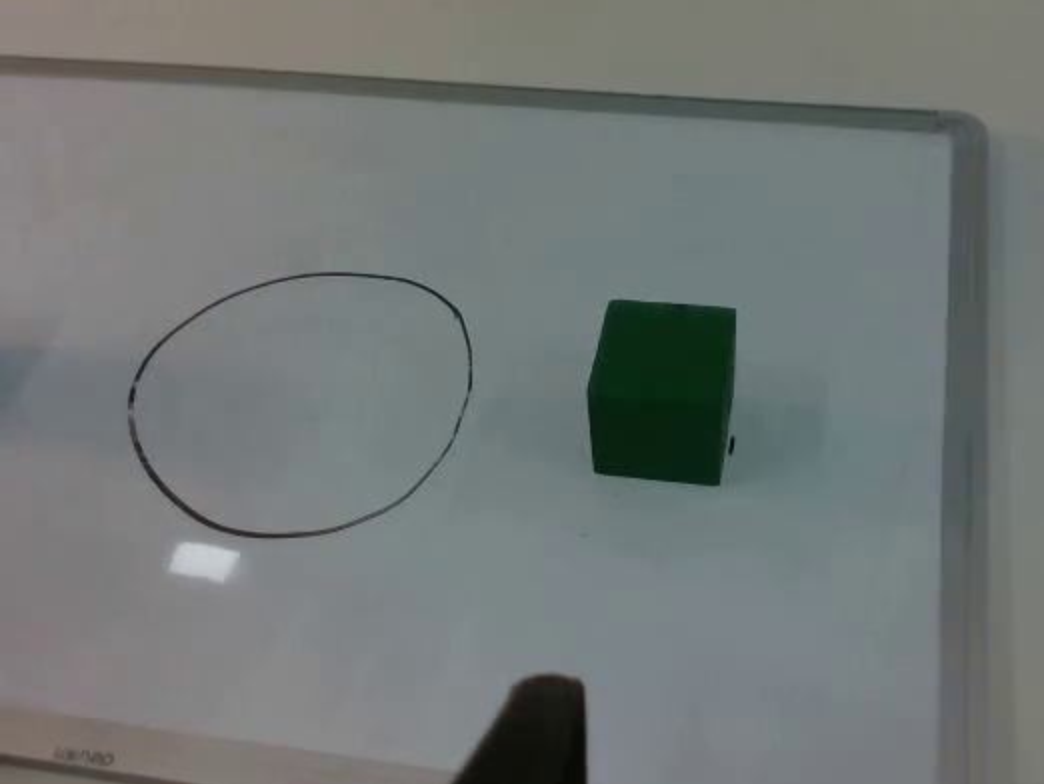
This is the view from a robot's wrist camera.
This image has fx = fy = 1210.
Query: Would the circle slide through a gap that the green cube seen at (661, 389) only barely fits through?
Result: no
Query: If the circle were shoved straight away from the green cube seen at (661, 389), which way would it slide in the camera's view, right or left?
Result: left
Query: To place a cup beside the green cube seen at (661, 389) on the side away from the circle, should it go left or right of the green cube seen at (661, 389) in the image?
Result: right
